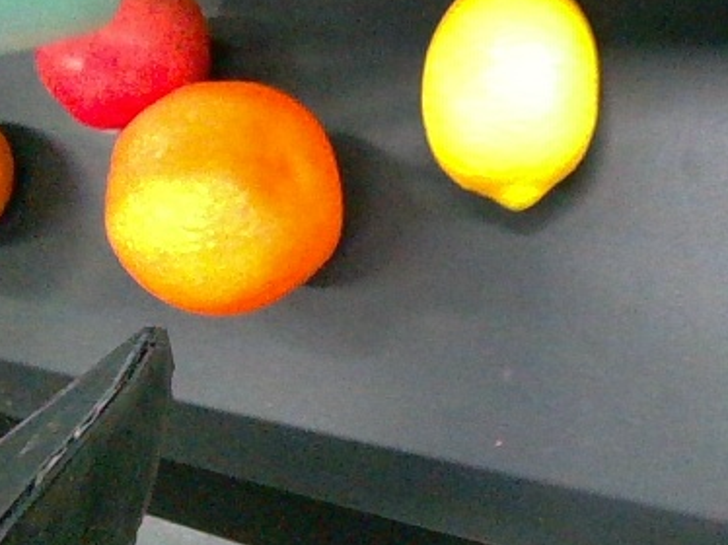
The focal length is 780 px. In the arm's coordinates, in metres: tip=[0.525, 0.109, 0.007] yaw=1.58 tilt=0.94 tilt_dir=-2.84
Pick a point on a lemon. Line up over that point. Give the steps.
Lemon: pixel (509, 84)
Going straight down, the gripper lands at: (635, 435)
Error right in the picture ≈ -0.028 m
Error up in the picture ≈ 0.114 m
Picture right, in the arm's axes = (cos(yaw), sin(yaw)) = (cos(1.58), sin(1.58)) = (-0.009, 1.000)
Picture up, in the arm's axes = (-sin(yaw), cos(yaw)) = (-1.000, -0.009)
Move = error right × picture right + error up × picture up = -0.028 × (-0.009, 1.000) + 0.114 × (-1.000, -0.009) = (-0.114, -0.029) m
Goal = tip + move = (0.525, 0.109) + (-0.114, -0.029) = (0.411, 0.080) m
Length of the move = √((-0.114)² + (-0.029)²) = 0.118 m
Lined up before the move (within 0.02 m)? 0.118 ≥ 0.02, so no
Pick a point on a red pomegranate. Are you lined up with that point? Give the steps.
Red pomegranate: pixel (123, 55)
Going straight down, the gripper lands at: (635, 435)
Error right in the picture ≈ -0.193 m
Error up in the picture ≈ 0.151 m
Picture right, in the arm's axes = (cos(yaw), sin(yaw)) = (cos(1.58), sin(1.58)) = (-0.009, 1.000)
Picture up, in the arm's axes = (-sin(yaw), cos(yaw)) = (-1.000, -0.009)
Move = error right × picture right + error up × picture up = -0.193 × (-0.009, 1.000) + 0.151 × (-1.000, -0.009) = (-0.149, -0.194) m
Goal = tip + move = (0.525, 0.109) + (-0.149, -0.194) = (0.376, -0.085) m
Length of the move = √((-0.149)² + (-0.194)²) = 0.245 m
Lined up (within 0.02 m)? 0.245 ≥ 0.02, so no
